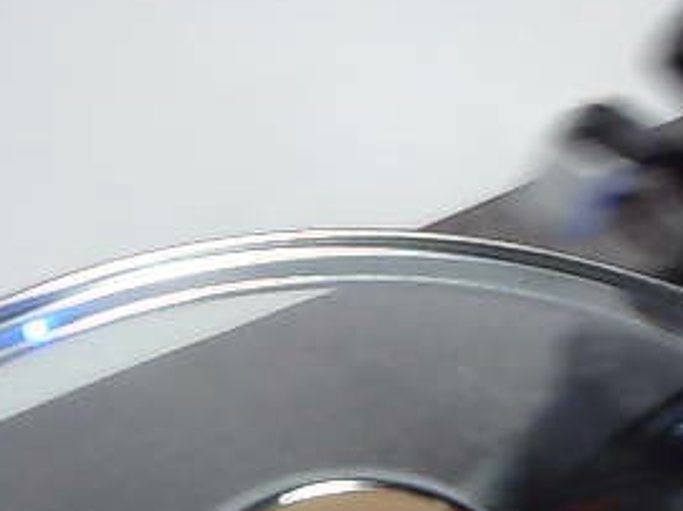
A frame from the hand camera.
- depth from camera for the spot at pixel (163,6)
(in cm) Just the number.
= 84.6
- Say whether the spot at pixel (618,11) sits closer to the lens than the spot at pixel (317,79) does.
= no
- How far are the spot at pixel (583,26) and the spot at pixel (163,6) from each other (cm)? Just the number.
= 43.2
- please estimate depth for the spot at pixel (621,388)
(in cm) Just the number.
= 22.4
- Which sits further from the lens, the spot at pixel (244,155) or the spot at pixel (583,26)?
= spot at pixel (583,26)
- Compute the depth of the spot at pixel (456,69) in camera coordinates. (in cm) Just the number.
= 102.9
